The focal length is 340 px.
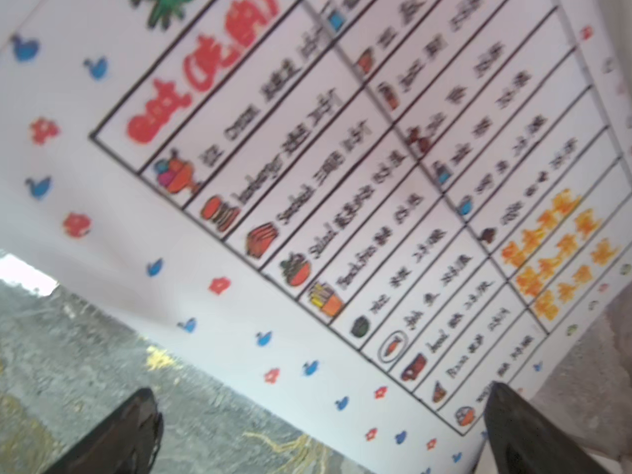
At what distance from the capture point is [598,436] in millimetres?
241

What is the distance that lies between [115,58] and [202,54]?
0.023 metres

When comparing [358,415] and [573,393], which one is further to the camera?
[573,393]

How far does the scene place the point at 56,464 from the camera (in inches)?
2.84

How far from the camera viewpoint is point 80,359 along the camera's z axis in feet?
0.375

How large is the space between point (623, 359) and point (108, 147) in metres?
0.307

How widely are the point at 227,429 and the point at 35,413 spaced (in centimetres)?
6.4

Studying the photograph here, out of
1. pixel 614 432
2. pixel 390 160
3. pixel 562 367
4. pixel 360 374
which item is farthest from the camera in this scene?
pixel 614 432

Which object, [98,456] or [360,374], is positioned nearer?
[98,456]

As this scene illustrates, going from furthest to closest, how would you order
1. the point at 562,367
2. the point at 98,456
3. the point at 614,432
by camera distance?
1. the point at 614,432
2. the point at 562,367
3. the point at 98,456

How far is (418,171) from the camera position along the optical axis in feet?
0.428

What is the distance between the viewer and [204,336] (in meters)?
0.125

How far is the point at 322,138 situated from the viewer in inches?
4.52

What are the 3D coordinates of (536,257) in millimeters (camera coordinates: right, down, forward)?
(111, 9, 167)

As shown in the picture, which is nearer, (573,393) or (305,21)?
(305,21)

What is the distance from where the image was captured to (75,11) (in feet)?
0.278

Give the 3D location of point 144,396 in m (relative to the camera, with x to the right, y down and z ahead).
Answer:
(-0.046, 0.039, 0.094)

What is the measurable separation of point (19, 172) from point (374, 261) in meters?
0.117

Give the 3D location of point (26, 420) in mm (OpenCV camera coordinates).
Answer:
(-94, 55, 115)

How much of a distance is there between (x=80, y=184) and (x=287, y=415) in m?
0.114

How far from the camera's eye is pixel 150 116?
0.097 meters

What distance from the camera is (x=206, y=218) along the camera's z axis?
112 millimetres

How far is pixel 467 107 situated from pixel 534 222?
6.8 cm
